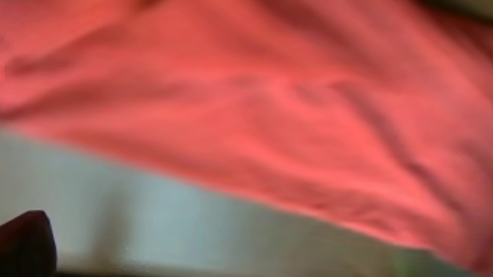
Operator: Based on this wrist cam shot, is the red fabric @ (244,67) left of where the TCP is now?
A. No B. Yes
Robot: B.
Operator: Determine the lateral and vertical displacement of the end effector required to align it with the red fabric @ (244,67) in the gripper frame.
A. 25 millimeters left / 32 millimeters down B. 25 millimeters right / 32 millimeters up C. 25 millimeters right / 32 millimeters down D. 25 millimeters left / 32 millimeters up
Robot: A.
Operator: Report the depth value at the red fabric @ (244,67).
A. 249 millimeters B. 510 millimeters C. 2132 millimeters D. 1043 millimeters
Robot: A.
